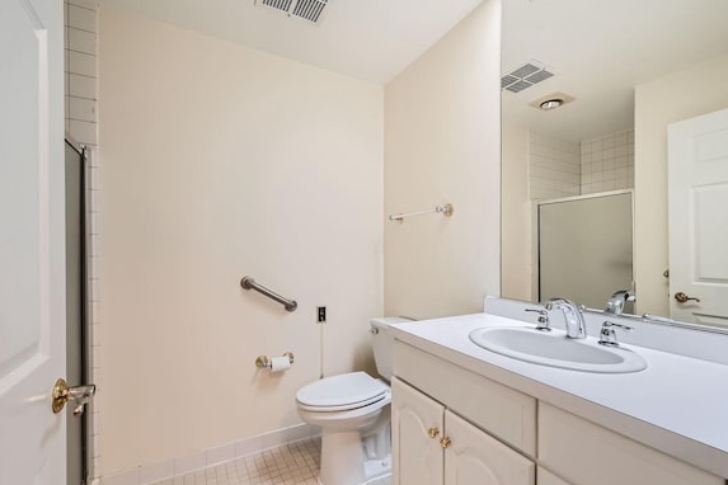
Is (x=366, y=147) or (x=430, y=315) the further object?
(x=366, y=147)

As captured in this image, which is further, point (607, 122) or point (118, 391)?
point (118, 391)

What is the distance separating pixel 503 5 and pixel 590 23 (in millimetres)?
403

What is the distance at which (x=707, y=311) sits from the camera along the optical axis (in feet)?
2.98

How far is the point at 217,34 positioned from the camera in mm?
1811

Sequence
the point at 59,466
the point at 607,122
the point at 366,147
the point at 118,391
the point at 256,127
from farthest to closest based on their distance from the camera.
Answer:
the point at 366,147
the point at 256,127
the point at 118,391
the point at 607,122
the point at 59,466

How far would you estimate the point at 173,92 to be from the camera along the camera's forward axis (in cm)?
173

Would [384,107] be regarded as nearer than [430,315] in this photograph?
No

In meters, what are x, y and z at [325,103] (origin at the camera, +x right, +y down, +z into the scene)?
(-0.24, -0.89, 2.12)

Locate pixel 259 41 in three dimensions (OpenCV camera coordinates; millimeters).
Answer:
(-580, -1122, 1853)

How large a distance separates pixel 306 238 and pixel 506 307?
1.20 meters

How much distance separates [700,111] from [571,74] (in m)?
0.52

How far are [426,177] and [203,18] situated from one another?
1.42m

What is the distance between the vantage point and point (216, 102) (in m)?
1.82

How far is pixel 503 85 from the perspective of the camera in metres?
1.53

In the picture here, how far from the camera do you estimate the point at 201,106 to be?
1.79 metres

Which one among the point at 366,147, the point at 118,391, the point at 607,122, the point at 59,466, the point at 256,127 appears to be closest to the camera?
the point at 59,466

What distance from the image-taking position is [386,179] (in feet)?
7.47

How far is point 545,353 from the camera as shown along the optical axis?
114 centimetres

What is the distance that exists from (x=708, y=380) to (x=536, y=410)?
1.33 ft

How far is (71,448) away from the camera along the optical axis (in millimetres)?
1307

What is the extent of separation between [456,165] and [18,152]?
63.5 inches

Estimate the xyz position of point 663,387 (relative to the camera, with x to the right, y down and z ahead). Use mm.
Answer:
(660, 321, 696)
